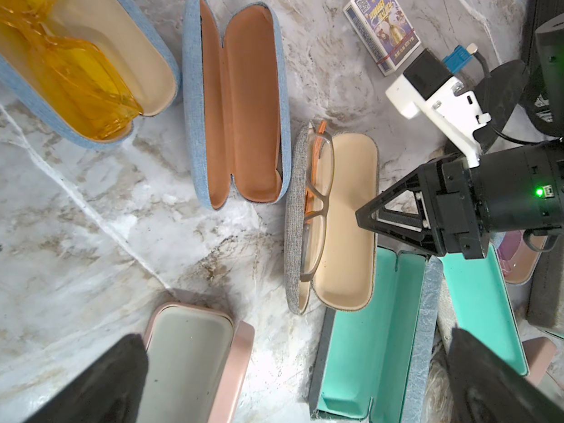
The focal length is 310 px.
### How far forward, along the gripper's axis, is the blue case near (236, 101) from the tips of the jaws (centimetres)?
20.7 centimetres forward.

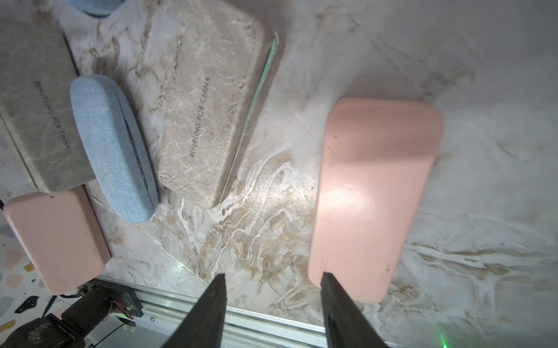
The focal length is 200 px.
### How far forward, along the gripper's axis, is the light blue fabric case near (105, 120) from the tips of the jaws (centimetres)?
12.6 centimetres forward.

